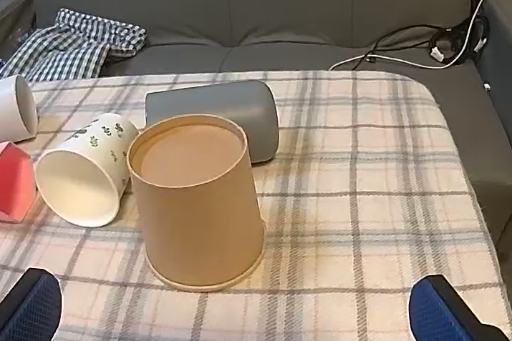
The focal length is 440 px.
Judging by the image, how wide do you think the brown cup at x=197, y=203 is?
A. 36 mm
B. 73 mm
B. 73 mm
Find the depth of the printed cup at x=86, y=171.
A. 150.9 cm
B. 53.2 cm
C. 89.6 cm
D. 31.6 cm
D. 31.6 cm
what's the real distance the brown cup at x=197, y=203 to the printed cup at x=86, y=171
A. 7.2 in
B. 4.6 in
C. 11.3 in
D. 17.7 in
B. 4.6 in
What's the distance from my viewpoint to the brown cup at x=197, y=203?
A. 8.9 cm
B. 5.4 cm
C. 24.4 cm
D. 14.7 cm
C. 24.4 cm
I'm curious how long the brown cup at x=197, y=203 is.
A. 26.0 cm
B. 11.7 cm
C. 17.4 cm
B. 11.7 cm
